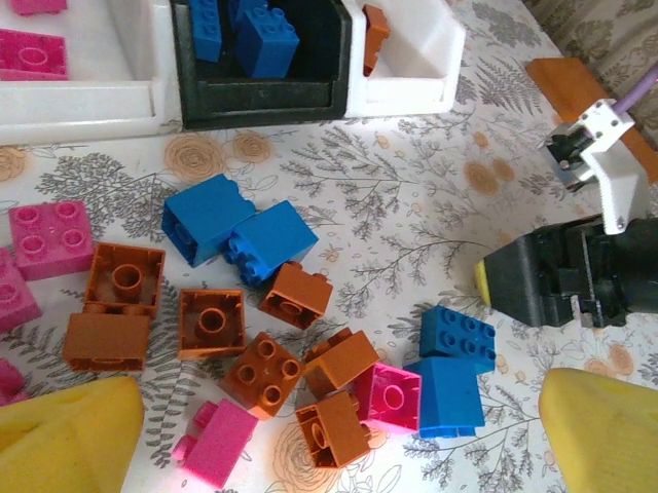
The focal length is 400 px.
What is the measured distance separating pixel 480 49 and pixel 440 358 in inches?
17.28

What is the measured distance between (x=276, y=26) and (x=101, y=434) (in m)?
0.294

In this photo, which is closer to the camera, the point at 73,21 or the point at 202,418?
the point at 202,418

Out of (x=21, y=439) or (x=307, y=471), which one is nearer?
(x=21, y=439)

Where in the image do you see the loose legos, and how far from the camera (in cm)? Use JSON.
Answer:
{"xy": [211, 324], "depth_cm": 20.9}

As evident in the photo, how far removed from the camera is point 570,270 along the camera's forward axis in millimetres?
233

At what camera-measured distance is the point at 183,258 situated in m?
0.231

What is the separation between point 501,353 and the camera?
0.295 metres

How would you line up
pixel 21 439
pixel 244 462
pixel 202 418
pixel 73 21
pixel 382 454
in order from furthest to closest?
1. pixel 73 21
2. pixel 382 454
3. pixel 244 462
4. pixel 202 418
5. pixel 21 439

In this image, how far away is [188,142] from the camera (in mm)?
268

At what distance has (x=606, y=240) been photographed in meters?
0.236

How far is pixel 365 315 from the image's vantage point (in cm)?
26.4

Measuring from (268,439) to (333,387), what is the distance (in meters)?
0.044

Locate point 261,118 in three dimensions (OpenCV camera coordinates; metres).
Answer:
(-0.047, -0.086, 0.266)

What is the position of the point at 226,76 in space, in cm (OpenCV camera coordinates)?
(-8.1, -13.1, 30.5)

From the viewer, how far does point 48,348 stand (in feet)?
0.611

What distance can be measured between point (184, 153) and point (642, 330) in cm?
43.3

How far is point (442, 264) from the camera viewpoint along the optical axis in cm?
31.2
